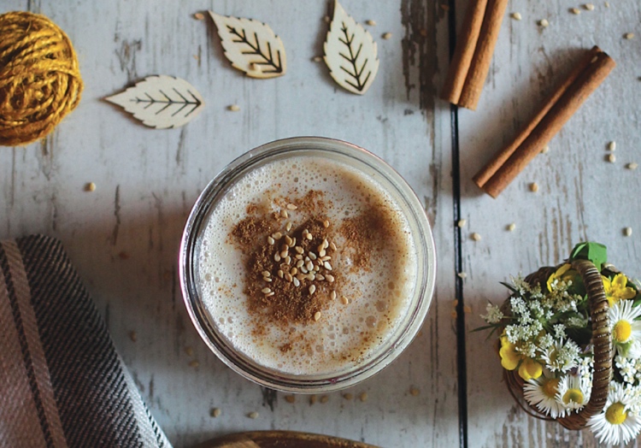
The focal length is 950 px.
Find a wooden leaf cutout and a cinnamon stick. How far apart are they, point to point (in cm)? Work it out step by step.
Wooden leaf cutout: at (161, 101), depth ~ 37.8 cm
Cinnamon stick: at (545, 121), depth ~ 37.5 cm
Offset across the image ~ 15.3 cm
Depth offset = 37.8 - 37.5 = 0.3 cm
Total distance = sqrt(offset across the image**2 + depth offset**2) = sqrt(15.3**2 + 0.3**2) = 15.3 cm
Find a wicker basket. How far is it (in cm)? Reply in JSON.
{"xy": [597, 344], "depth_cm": 31.6}
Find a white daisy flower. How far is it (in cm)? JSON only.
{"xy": [544, 394], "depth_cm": 33.9}
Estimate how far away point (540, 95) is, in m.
0.38
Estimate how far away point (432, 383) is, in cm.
37.5
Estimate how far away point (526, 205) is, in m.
0.38
